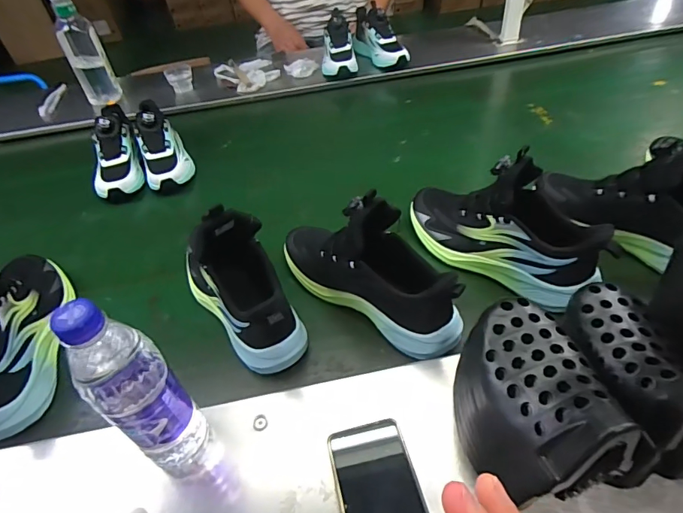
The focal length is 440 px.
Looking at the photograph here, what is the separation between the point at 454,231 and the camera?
0.615 m

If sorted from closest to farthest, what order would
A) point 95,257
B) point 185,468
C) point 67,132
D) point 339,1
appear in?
point 185,468
point 95,257
point 67,132
point 339,1

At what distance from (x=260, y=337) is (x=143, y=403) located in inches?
6.22

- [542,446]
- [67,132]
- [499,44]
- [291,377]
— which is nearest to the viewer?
[542,446]

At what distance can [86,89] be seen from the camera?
104.7cm

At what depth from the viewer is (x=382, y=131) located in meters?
0.952

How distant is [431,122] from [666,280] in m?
0.638

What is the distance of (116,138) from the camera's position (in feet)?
2.687

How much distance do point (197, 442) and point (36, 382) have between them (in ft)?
0.732

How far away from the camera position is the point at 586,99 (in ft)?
3.067

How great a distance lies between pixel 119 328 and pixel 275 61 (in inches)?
38.81

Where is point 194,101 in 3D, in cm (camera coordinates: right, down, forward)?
(-37.4, -39.4, 110.9)

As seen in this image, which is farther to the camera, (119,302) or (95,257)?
(95,257)

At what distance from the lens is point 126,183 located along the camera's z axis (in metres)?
0.800

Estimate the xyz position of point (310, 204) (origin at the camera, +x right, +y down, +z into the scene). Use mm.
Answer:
(-55, -94, 782)

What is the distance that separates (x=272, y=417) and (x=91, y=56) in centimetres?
96.5

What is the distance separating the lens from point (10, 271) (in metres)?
0.600

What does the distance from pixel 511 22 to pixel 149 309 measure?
106.5 centimetres

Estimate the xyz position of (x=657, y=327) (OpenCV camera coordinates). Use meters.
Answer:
(0.276, 0.062, 0.382)

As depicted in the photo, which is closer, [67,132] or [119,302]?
[119,302]

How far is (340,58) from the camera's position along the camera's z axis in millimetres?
1044

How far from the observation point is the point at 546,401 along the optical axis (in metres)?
0.339

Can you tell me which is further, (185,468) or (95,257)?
(95,257)
